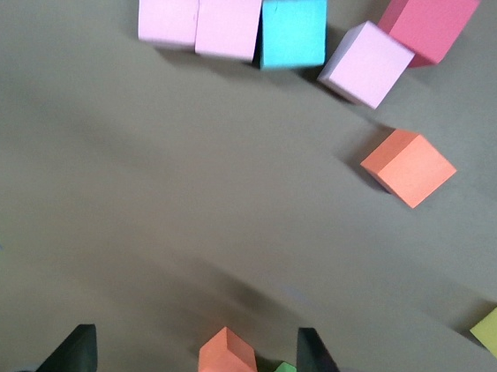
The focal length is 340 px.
(1) If a scanner moves across this frame right to left, which of the lilac-pink block near [229, 22] or the orange block near [407, 165] gets scanned earlier?
Solution: the orange block
(2) If you read the photo like a line of English text, does the orange block near [407, 165] come after or before the middle?
Solution: after
(3) Swinging the camera to the left, is the pink block near [166, 22] lost from view later or earlier than the middle of the current shot?
Solution: later
